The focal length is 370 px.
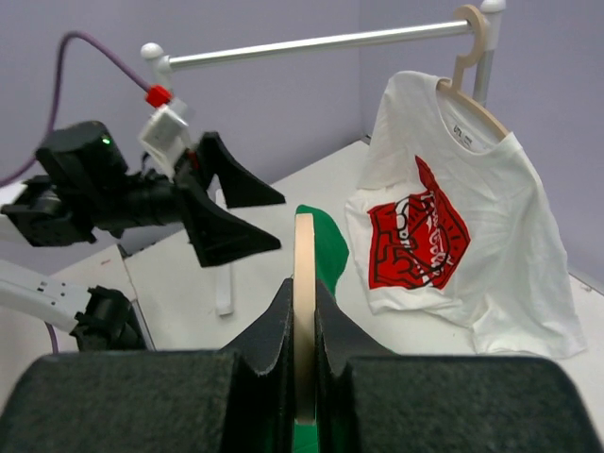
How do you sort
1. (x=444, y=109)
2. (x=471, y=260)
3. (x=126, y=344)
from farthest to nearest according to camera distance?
(x=126, y=344)
(x=444, y=109)
(x=471, y=260)

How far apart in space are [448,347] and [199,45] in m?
0.732

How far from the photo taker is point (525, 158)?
46.9 centimetres

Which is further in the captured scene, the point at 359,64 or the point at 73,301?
the point at 359,64

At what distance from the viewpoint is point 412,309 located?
2.129 feet

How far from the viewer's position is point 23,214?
1.225 ft

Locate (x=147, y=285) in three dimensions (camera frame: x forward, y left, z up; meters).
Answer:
(0.795, 0.348, -0.114)

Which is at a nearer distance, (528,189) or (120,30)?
(528,189)

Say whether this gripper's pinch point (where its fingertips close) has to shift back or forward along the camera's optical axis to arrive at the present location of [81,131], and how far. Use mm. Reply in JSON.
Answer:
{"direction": "forward", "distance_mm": 199}

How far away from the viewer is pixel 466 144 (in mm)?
575

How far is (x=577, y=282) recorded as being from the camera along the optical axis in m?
0.663

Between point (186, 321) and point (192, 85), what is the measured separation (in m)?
0.483

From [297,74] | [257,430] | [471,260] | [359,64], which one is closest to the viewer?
[257,430]

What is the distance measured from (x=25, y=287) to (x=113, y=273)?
30.3cm

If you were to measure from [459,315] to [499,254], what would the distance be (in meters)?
0.146

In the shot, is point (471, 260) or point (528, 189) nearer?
point (528, 189)

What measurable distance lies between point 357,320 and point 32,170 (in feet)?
2.200

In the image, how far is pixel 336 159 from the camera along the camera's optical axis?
3.325 feet

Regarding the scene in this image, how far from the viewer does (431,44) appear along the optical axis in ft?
2.437

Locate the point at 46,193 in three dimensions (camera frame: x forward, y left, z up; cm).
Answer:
(38.5, 27.6, 4.0)

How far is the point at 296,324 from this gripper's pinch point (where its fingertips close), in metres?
0.043

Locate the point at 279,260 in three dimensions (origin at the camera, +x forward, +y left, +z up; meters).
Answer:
(0.793, 0.063, -0.061)

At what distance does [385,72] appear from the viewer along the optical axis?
0.900m

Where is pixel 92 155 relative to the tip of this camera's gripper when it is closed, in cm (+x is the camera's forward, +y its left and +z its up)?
(18.9, 19.8, 8.9)

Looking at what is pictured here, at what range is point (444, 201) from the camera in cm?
64.1

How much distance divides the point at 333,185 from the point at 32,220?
67.0cm

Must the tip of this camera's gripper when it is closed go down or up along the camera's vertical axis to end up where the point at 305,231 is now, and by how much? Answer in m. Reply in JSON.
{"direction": "up", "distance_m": 0.018}
